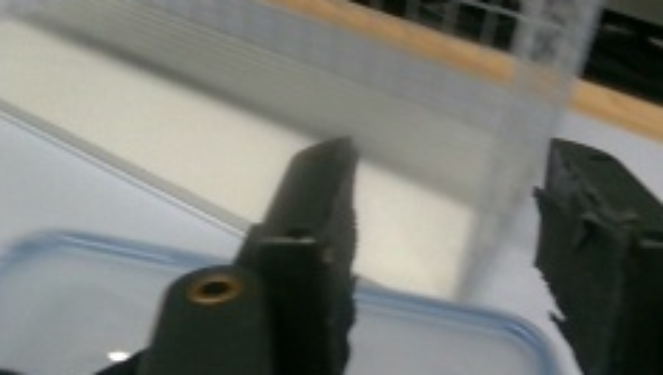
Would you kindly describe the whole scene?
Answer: Two dark gripper fingers with worn, ragged edges reach into view over a pale surface. Below them is a clear container or cover with a blue rim, and behind is a transparent box-like object with a cream-coloured base. A strip of wood-coloured edging and some wire mesh can be seen at the top.
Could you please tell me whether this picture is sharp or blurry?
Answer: The picture is rather blurry, with soft edges across much of the scene.
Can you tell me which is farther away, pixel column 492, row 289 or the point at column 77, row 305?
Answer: pixel column 492, row 289
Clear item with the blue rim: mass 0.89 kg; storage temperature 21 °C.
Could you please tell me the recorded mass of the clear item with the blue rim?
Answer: 0.89 kg
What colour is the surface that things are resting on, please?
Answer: A pale, whitish surface
